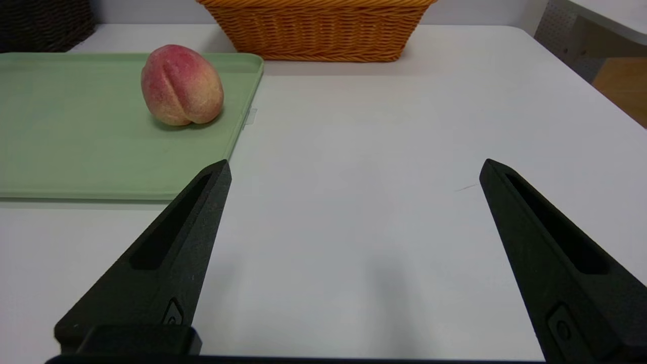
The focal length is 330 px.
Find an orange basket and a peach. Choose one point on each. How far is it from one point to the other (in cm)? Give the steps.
Orange basket: at (316, 30), depth: about 41.0 cm
Peach: at (182, 85), depth: about 28.7 cm
Gap in the image plane: about 15.6 cm
Depth gap = 41.0 - 28.7 = 12.3 cm
Straight-line distance = sqrt(gap in the image plane^2 + depth gap^2) = sqrt(15.6^2 + 12.3^2) = 19.9 cm
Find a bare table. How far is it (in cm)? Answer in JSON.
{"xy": [379, 152], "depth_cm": 30.2}
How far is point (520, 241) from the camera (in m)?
0.091
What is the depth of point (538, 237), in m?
0.083
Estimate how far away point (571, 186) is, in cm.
26.8
